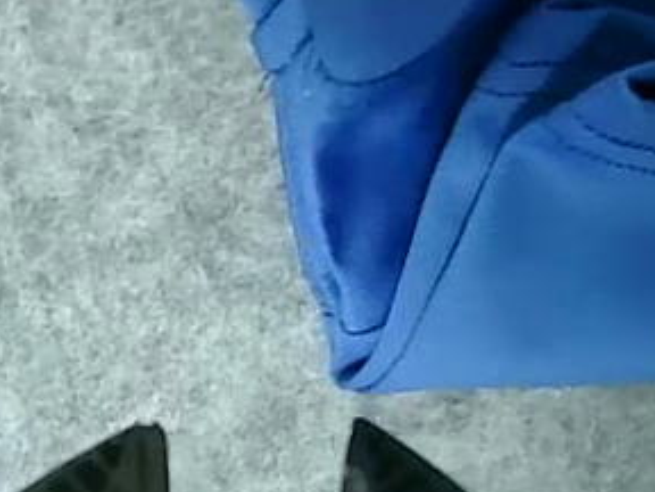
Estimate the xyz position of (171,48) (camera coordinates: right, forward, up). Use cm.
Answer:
(-2.6, 17.2, 3.3)

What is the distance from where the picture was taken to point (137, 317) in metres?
0.19

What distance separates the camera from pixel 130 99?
175 mm

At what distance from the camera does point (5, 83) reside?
0.17 meters

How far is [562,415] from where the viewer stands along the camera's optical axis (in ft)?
0.69

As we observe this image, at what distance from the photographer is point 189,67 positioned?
0.17m

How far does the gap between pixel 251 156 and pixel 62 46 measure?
0.04 m

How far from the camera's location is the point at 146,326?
0.625 feet

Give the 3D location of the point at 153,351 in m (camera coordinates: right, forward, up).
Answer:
(-0.033, 0.193, -0.020)

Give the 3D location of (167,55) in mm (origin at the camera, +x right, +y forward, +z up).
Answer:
(-27, 173, 32)

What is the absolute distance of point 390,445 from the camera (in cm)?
13.2

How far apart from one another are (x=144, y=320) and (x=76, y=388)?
20mm

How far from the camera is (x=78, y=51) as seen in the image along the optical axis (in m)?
0.17

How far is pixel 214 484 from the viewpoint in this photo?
20.4 centimetres
